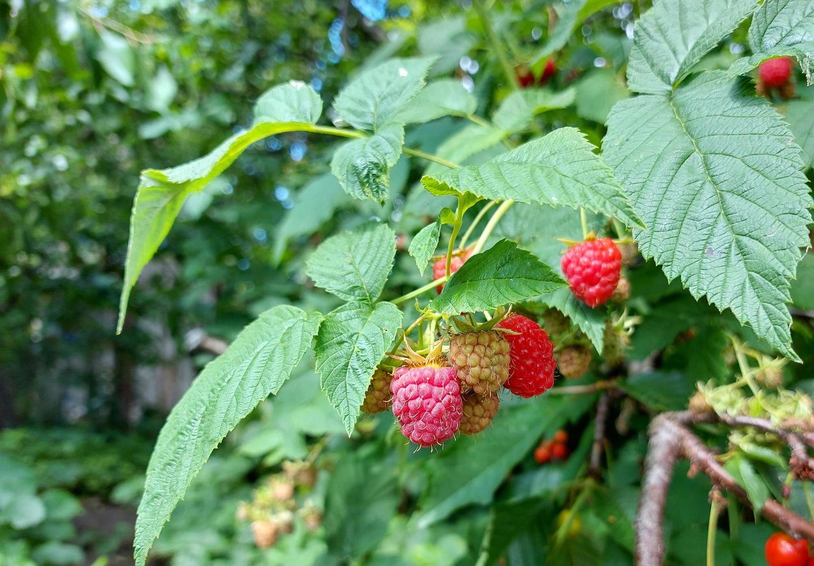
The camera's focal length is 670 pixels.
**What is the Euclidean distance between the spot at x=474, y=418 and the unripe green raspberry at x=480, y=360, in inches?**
1.0 in

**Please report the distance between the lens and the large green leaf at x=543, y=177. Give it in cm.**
15.7 cm

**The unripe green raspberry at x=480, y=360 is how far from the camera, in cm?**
16.7 cm

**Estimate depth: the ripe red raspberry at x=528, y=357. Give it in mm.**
183 mm

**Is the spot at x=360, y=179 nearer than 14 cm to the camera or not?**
Nope

